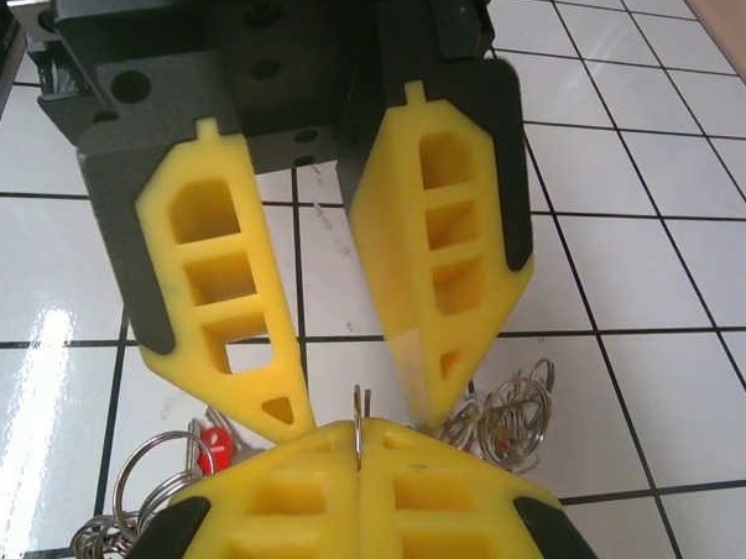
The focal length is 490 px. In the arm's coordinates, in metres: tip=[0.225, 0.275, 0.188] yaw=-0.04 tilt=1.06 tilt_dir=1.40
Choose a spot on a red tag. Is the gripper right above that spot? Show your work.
Red tag: at (217, 438)
Where the gripper would land: (280, 532)
Offset right in the image: about -0.035 m
Offset up in the image: about 0.042 m
Image right, in the arm's axes = (cos(yaw), sin(yaw)) = (cos(-0.04), sin(-0.04)) = (0.999, -0.040)
Image up, in the arm's axes = (-sin(yaw), cos(yaw)) = (0.040, 0.999)
Move = offset right * image right + offset up * image up = -0.035 * (0.999, -0.040) + 0.042 * (0.040, 0.999) = (-0.033, 0.043) m
Target = tip + move = (0.225, 0.275) + (-0.033, 0.043) = (0.192, 0.318) m
Distance to move = sqrt((-0.033)^2 + 0.043^2) = 0.054 m
Lined up (within 0.02 m)? 0.054 >= 0.02, so no
